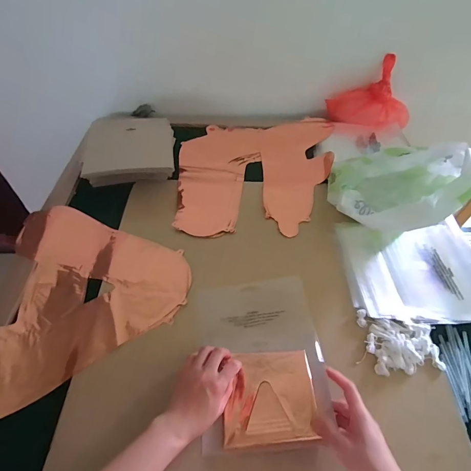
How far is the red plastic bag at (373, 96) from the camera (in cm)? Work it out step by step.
Edge pixels: (325, 106), (406, 107)
Actual size ≈ 22.9 cm
Size in pixels = sqrt((406 - 325)^2 + (107 - 106)^2) = 81 px
Focal length ≈ 310 px
Distance from the camera = focal length * actual size / size in pixels = 310 * 22.9 / 81 = 87.6 cm
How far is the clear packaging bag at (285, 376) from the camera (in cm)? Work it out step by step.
Edge pixels: (266, 280), (266, 446)
Actual size ≈ 26.8 cm
Size in pixels = 446 - 280 = 166 px
Distance from the camera = focal length * actual size / size in pixels = 310 * 26.8 / 166 = 50.0 cm
